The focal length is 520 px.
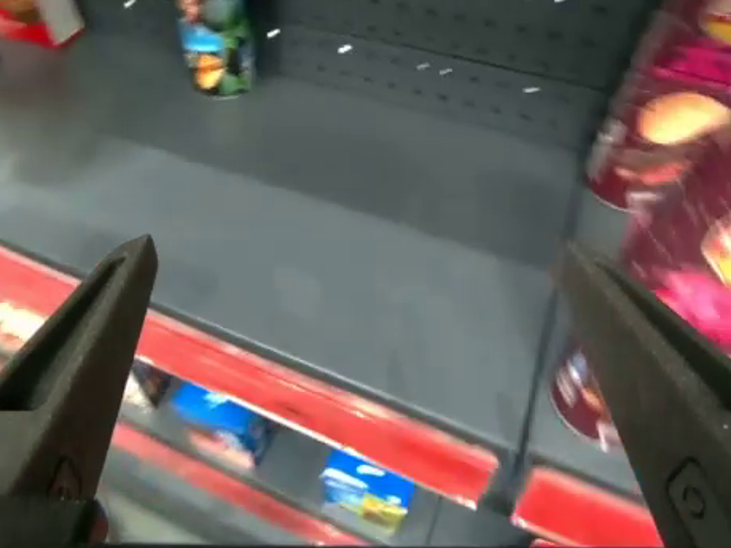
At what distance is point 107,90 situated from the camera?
47.9 centimetres

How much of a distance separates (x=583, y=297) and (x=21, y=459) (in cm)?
10.7

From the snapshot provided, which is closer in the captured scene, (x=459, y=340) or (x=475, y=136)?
(x=459, y=340)

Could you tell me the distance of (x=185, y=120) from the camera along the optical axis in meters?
0.46

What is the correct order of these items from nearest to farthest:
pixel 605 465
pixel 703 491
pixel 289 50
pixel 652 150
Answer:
pixel 703 491, pixel 605 465, pixel 652 150, pixel 289 50

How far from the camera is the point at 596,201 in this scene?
0.42 metres

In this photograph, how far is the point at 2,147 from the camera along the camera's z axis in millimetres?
429

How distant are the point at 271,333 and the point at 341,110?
0.24m

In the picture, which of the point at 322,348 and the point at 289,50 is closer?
the point at 322,348

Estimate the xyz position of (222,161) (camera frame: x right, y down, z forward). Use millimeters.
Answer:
(-122, -95, 431)

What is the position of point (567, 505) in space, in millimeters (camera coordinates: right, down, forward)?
(109, 126, 291)

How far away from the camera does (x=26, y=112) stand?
1.498ft

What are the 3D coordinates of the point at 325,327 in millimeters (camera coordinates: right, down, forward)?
(-27, 35, 343)

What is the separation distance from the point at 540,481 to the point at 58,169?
426mm

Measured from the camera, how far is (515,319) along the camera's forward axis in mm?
348

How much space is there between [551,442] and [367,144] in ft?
0.90

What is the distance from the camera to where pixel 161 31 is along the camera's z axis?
20.15 inches

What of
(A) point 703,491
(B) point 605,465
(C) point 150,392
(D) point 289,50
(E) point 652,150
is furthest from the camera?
(C) point 150,392

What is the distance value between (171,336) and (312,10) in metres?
0.31

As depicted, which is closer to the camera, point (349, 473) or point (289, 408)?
point (289, 408)

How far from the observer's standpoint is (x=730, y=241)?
19.7 cm

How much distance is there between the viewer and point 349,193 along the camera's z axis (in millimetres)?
414

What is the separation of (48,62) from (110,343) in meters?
0.55
